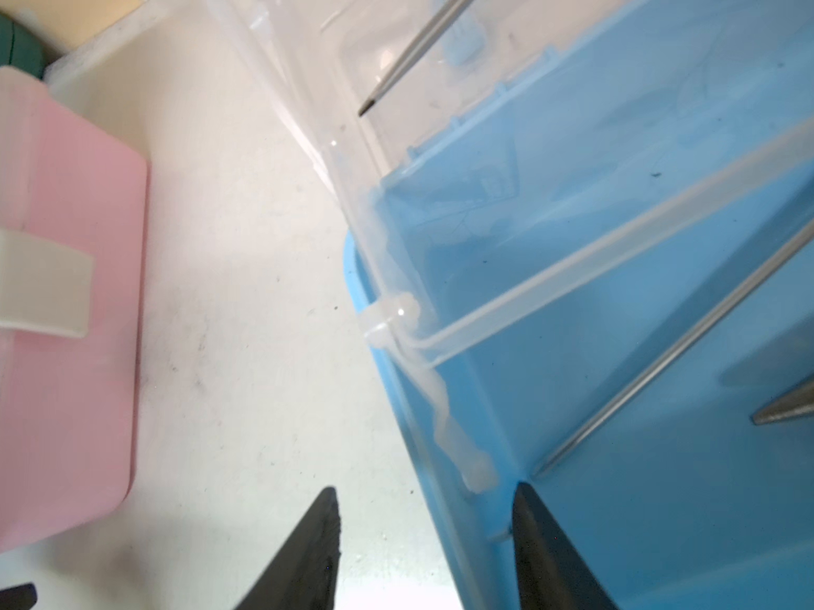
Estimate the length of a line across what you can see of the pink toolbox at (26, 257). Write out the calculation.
True span ≈ 24.1 cm
Edges: (26, 75), (26, 543)
Apparent span = 543 − 75 = 468 px
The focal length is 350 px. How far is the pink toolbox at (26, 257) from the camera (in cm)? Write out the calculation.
Distance from the camera = focal length × true span ÷ apparent span = 350 × 24.1 ÷ 468 = 18.0 cm
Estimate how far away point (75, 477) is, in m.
0.198
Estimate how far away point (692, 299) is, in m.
0.127
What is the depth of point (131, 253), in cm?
24.9
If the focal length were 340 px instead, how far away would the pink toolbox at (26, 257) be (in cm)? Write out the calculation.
Distance from the camera = focal length × true span ÷ apparent span = 340 × 24.1 ÷ 468 = 17.5 cm
